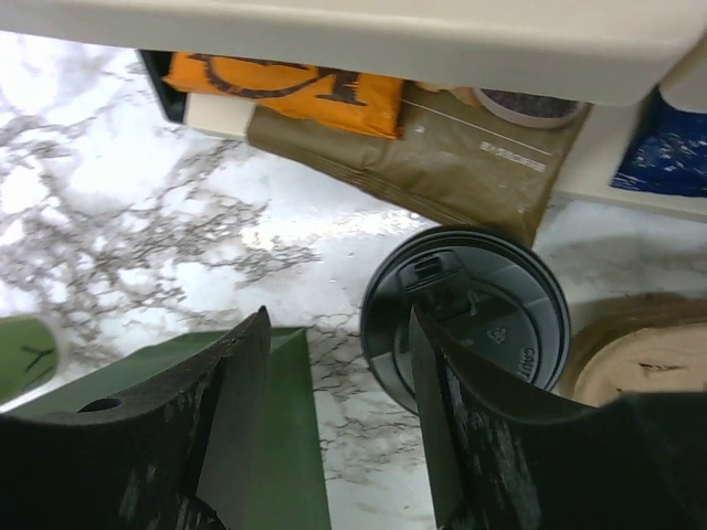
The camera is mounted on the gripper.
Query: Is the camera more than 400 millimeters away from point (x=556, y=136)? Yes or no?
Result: no
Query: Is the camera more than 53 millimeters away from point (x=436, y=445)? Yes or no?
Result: yes
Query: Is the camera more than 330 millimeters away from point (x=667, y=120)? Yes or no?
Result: no
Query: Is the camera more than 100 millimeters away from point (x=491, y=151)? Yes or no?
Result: yes
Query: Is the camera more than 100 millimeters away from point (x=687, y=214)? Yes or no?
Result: yes
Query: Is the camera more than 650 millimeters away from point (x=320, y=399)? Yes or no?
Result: no
